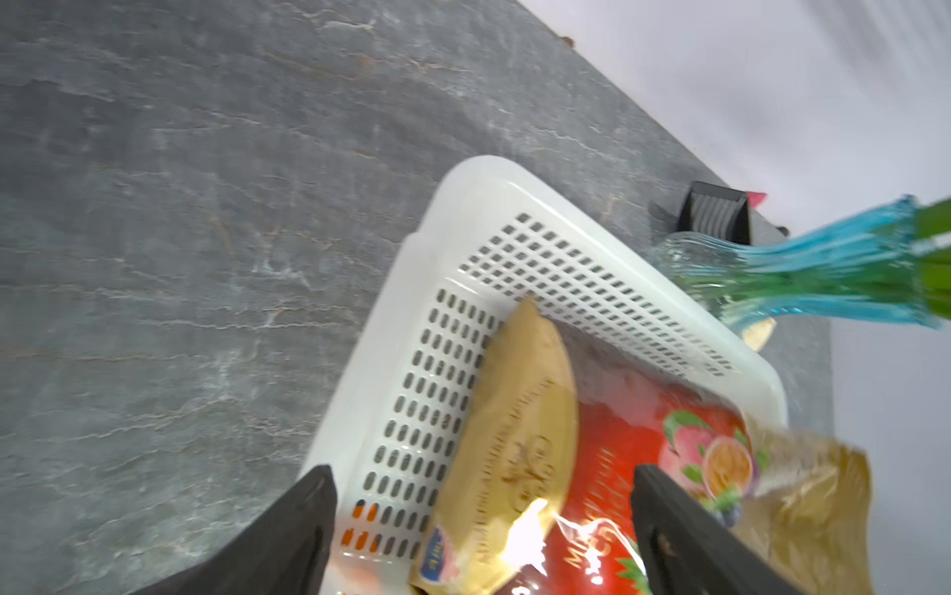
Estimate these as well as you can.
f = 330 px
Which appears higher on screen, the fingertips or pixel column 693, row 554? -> the fingertips
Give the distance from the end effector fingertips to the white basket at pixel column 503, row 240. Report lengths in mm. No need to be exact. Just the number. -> 147
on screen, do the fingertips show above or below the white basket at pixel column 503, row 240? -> below
